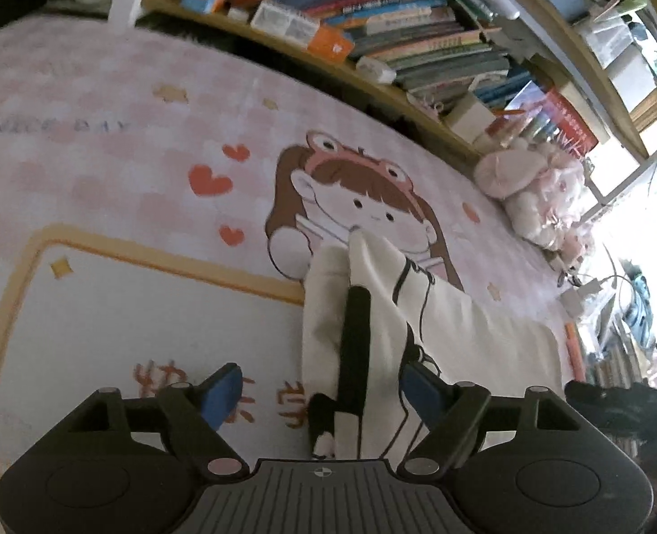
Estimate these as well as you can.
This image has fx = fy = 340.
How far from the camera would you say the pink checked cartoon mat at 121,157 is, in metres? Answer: 0.198 metres.
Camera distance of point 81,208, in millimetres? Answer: 162 millimetres.
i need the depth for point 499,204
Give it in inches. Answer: 21.1 inches.
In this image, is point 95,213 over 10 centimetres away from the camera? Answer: Yes.
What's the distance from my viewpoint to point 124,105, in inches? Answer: 8.9 inches.
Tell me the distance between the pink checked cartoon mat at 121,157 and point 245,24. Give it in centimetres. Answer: 30.0 centimetres.
